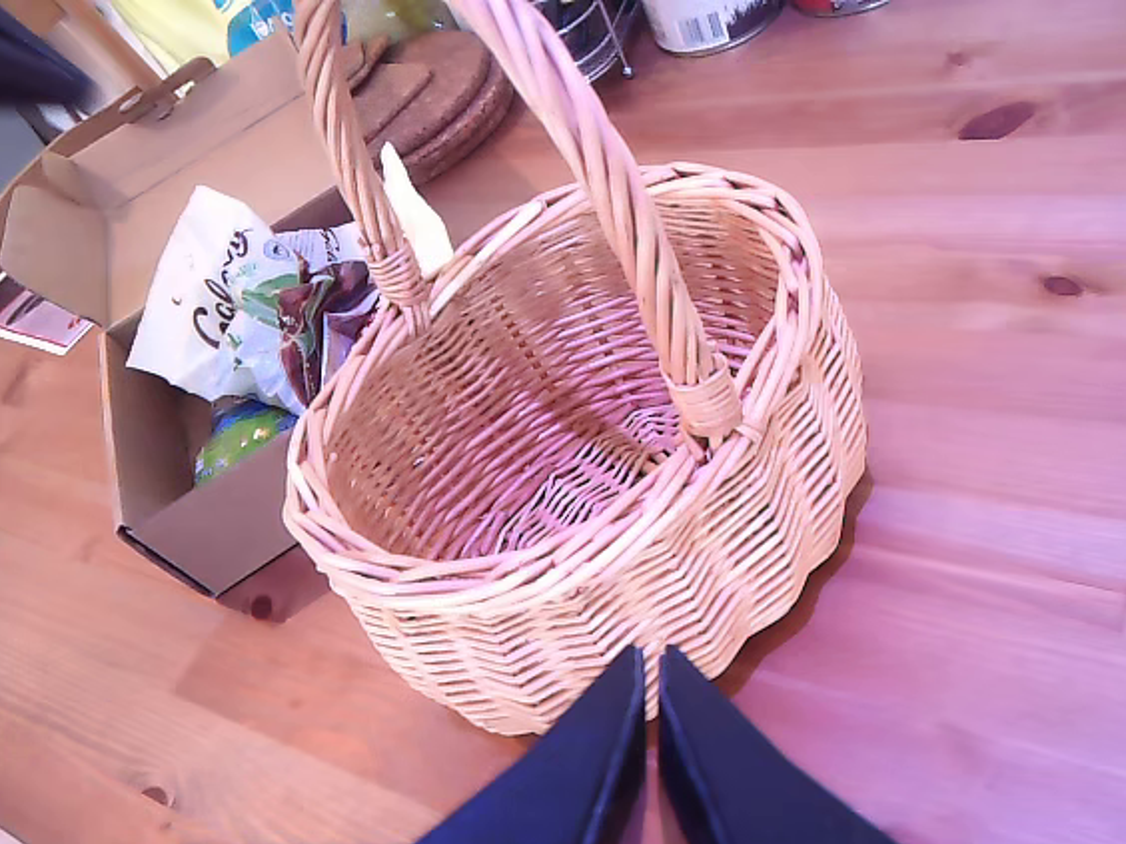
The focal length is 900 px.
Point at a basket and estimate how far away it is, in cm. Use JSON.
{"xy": [783, 382], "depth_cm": 28.5}
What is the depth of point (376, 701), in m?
0.41
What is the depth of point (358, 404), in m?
0.36
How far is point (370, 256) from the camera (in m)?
0.34
